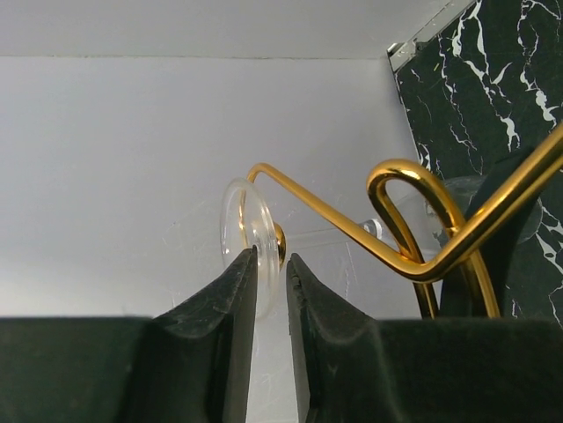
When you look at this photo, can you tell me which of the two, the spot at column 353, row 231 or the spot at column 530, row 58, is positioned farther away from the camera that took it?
Looks like the spot at column 530, row 58.
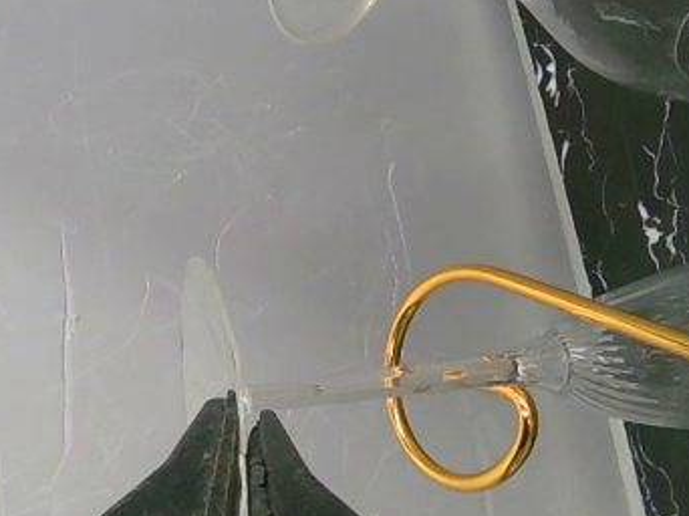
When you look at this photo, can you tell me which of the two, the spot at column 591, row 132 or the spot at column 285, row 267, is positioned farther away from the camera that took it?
Looks like the spot at column 591, row 132.
